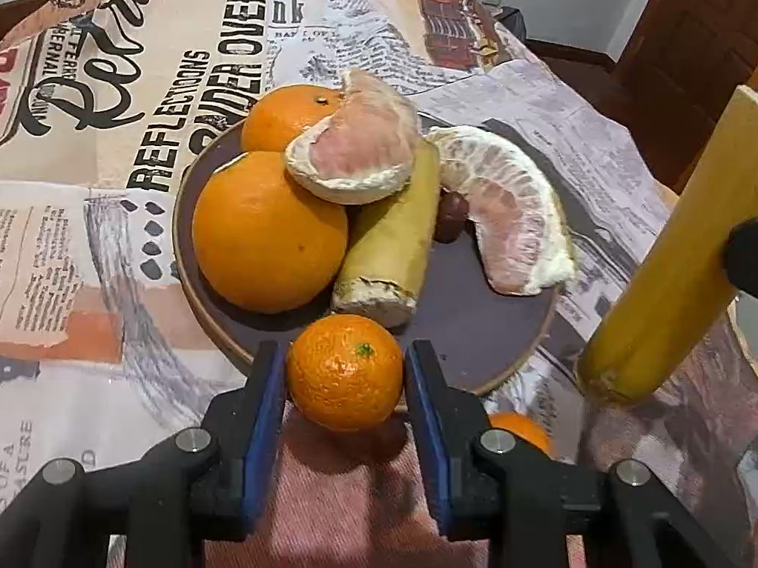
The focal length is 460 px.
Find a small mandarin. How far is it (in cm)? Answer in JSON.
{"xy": [345, 372], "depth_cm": 11.1}
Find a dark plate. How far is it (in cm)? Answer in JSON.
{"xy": [465, 332], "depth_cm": 20.3}
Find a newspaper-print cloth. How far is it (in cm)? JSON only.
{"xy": [13, 176], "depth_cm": 20.0}
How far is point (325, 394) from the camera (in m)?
0.110
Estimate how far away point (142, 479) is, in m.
0.064
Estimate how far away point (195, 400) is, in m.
0.162
